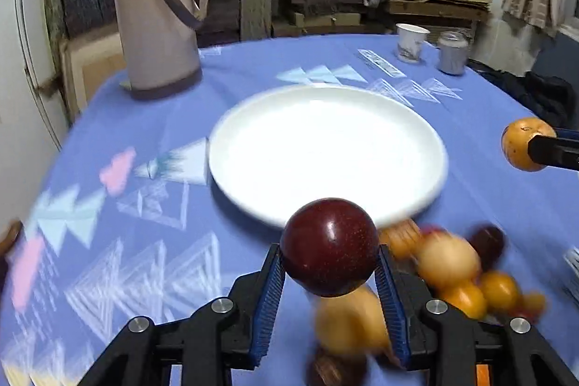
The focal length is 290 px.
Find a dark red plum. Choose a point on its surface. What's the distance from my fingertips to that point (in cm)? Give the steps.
Where the fingertips would meet: at (329, 254), depth ≈ 13.1 cm
Dark red plum: at (330, 247), depth ≈ 10.0 cm
Ahead = object depth − fingertip depth = 10.0 − 13.1 = -3.1 cm
Right of the fingertips ≈ 0.0 cm
Down from the fingertips ≈ -1.1 cm
Straight-line distance = √(ahead² + right² + down²) = √((-3.1)² + 0.0² + (-1.1)²) = 3.3 cm
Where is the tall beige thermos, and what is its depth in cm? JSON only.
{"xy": [155, 6], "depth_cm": 34.7}
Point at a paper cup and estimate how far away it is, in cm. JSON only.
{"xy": [411, 42], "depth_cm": 58.1}
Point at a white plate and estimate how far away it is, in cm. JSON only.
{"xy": [281, 141], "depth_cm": 34.6}
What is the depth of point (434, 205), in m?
0.285
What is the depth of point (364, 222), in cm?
11.0
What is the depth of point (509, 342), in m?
0.055
